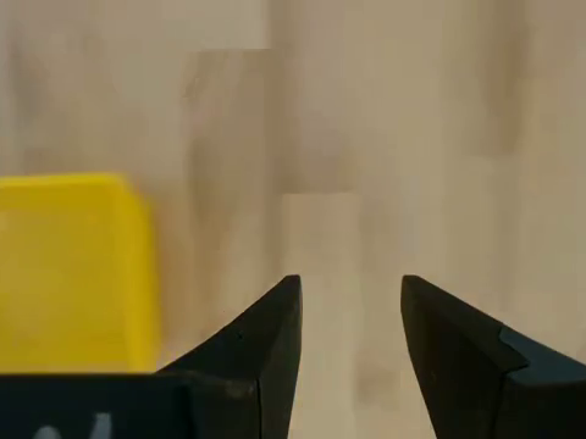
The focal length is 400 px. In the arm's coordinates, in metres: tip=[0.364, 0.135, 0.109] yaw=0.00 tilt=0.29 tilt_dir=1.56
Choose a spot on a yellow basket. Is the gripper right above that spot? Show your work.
Yellow basket: at (44, 276)
Going straight down, the gripper lands at: (339, 240)
Offset right in the image ~ -0.165 m
Offset up in the image ~ -0.020 m
Image right, in the arm's axes = (cos(yaw), sin(yaw)) = (cos(0.00), sin(0.00)) = (1.000, 0.000)
Image up, in the arm's axes = (-sin(yaw), cos(yaw)) = (0.000, 1.000)
Move = offset right * image right + offset up * image up = -0.165 * (1.000, 0.000) + (-0.020) * (0.000, 1.000) = (-0.165, -0.020) m
Goal = tip + move = (0.364, 0.135) + (-0.165, -0.020) = (0.199, 0.115) m
Distance to move = sqrt((-0.165)**2 + (-0.020)**2) = 0.166 m
Lined up (within 0.02 m)? 0.166 >= 0.02, so no
